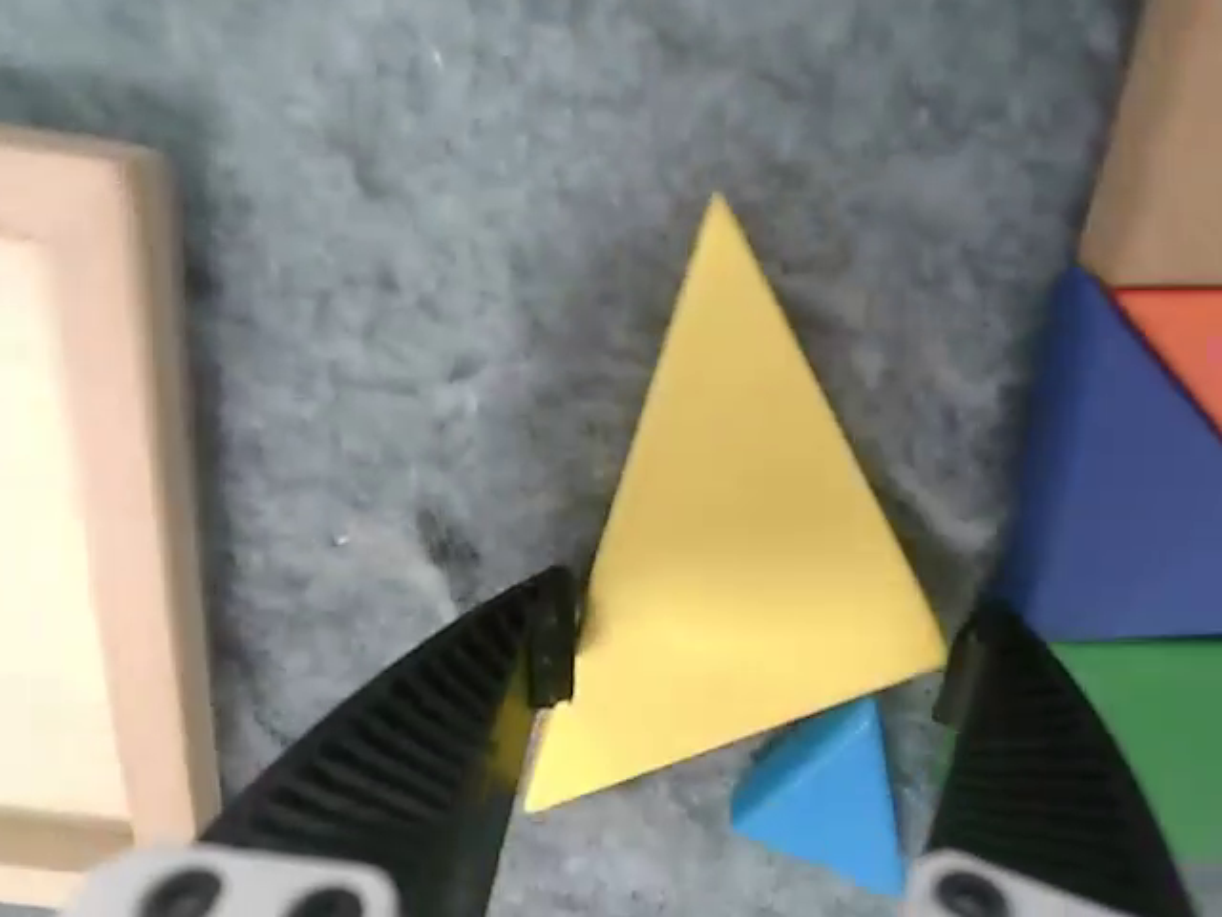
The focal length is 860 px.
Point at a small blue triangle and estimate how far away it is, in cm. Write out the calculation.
Location: (825, 791)
Endpoints: (731, 818), (892, 794)
Apparent size = √((892 − 731)² + (818 − 794)²) = 163 px
Physical size ≈ 2.5 cm
Distance = focal length × physical size ÷ apparent size = 860 × 2.5 ÷ 163 = 13.2 cm
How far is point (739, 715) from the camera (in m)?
0.121
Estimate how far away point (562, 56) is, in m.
0.091
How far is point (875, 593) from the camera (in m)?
0.112
